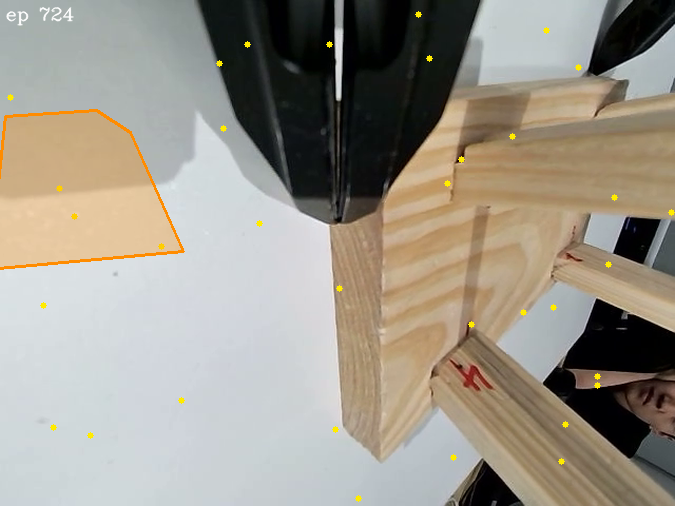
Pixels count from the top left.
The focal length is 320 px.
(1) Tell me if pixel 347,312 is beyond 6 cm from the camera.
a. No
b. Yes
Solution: b
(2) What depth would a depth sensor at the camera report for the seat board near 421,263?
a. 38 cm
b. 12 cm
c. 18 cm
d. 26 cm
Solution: b
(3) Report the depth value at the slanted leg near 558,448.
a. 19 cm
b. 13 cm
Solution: b
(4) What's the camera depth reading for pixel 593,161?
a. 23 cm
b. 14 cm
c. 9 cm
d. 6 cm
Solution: c
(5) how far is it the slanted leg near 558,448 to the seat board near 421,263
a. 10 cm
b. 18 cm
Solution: a
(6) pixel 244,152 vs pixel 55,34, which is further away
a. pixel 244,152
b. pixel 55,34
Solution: a
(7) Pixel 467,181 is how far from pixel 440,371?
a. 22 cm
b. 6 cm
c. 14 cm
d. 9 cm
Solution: d
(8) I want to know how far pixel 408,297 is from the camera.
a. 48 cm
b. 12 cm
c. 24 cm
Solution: b
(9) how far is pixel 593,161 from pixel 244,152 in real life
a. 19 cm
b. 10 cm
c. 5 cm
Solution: b
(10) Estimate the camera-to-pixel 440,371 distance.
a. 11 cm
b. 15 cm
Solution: b
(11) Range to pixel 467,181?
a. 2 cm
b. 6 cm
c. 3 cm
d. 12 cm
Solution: d
